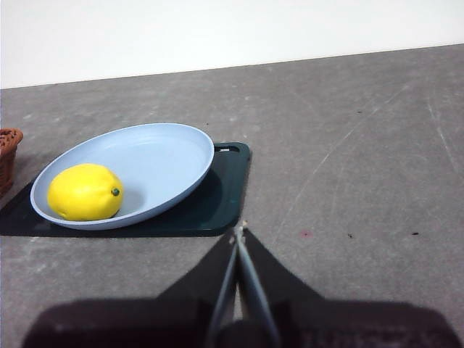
Prompt: Could you tell me how far apart the black tray at pixel (210, 210) and the basket at pixel (10, 135) really are?
Options: 26.8 centimeters | 58.4 centimeters
Response: 26.8 centimeters

Prompt: The lemon at pixel (85, 192) width?
Options: 6.7 centimeters | 11.9 centimeters
Response: 6.7 centimeters

Prompt: How far is it from the lemon at pixel (85, 192) over to the plate at pixel (160, 161)?
Options: 23.5 centimeters | 6.2 centimeters | 45.6 centimeters | 12.1 centimeters
Response: 12.1 centimeters

Prompt: distance from camera to the lemon at pixel (85, 192)?
Options: 16.8 centimeters | 29.5 centimeters
Response: 29.5 centimeters

Prompt: Tell me how far into the scene the basket at pixel (10, 135) sits, measured from the camera.
Options: 23.1 centimeters | 67.2 centimeters | 39.4 centimeters
Response: 39.4 centimeters

